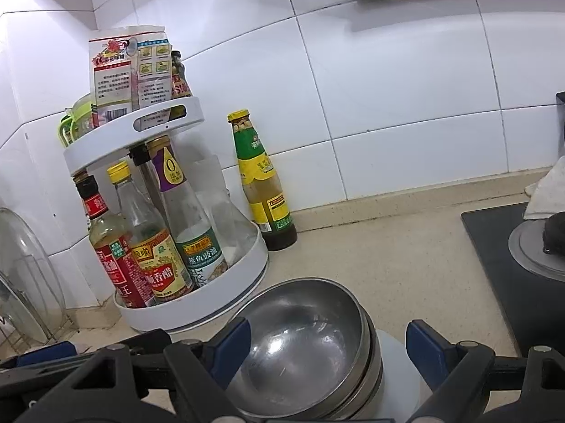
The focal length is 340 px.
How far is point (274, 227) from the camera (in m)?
0.612
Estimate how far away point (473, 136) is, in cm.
56.1
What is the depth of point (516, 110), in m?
0.522
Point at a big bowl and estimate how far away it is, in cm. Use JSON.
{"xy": [307, 360], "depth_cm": 22.4}
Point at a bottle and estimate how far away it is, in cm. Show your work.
Location: (261, 185)
Endpoints: (243, 185), (276, 174)
Size in the image = √((276 - 243)² + (185 - 174)²) = 35 px
Actual size ≈ 6.3 cm
Depth = focal length · actual size / size in the image = 340 · 6.3 / 35 = 61.2 cm
